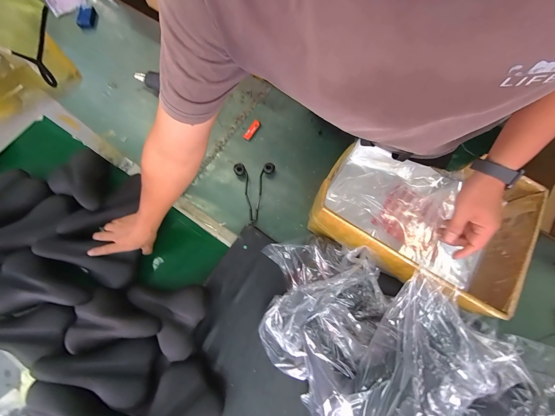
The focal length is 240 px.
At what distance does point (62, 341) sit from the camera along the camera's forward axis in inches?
22.81

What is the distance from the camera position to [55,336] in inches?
22.97

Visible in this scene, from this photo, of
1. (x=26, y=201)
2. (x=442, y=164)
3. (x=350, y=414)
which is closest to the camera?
(x=350, y=414)

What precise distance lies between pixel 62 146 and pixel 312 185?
852mm

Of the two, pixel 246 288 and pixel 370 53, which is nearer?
pixel 370 53

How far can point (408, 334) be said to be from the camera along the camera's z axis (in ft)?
1.470

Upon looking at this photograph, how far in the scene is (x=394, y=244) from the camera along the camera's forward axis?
24.15 inches

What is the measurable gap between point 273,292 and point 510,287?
1.620ft

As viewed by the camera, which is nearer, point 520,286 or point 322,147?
point 520,286

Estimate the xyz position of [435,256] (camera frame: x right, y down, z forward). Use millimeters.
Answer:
(391, 121, 605)

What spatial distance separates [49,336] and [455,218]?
3.034 ft

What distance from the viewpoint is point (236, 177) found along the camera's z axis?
77.6cm

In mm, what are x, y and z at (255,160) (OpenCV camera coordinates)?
(-71, -150, 776)

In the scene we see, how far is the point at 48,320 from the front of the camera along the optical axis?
598 millimetres

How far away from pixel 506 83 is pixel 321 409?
2.026 ft

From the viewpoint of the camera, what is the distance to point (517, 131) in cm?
40.1

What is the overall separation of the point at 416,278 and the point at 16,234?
94.4 cm

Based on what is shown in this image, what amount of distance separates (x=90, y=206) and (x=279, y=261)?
1.666ft

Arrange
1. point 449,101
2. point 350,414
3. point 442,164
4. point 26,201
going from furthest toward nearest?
point 26,201 → point 442,164 → point 350,414 → point 449,101

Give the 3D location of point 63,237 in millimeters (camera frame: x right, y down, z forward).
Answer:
(-560, 77, 642)

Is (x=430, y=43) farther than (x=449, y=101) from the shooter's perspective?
No

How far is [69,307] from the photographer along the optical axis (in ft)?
2.039

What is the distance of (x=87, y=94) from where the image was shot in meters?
0.846
